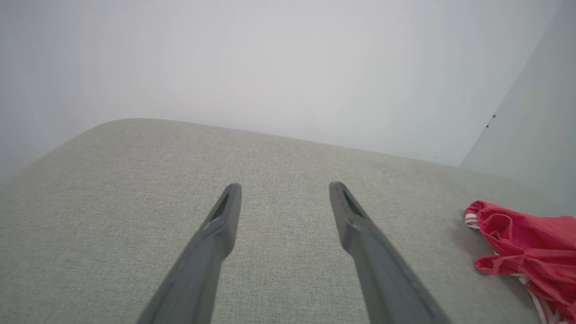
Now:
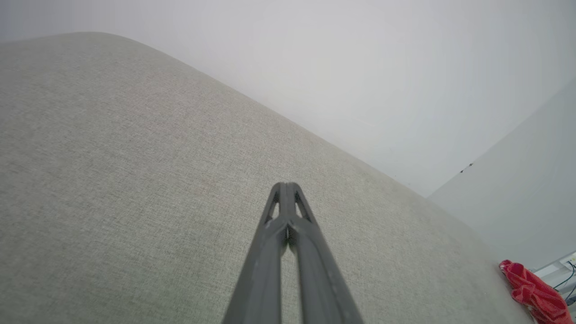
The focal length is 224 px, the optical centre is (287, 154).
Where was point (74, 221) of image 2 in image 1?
[125, 295]
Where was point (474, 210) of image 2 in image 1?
[518, 161]
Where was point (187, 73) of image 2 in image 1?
[189, 130]
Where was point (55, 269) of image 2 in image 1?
out of view
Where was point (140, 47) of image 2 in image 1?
[145, 123]
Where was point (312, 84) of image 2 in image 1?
[304, 98]
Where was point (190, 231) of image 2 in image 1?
[223, 275]
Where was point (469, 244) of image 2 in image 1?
[516, 200]
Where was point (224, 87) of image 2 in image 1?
[225, 131]
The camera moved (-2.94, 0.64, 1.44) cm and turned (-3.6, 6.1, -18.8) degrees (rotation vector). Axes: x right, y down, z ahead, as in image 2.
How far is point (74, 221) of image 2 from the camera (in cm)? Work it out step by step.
Same point in image 1: (125, 295)
Lens distortion: too large to triangulate
Estimated depth ≈ 15.1 cm
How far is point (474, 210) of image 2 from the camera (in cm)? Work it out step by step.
Same point in image 1: (518, 161)
Lens distortion: too large to triangulate
Estimated depth ≈ 85.5 cm
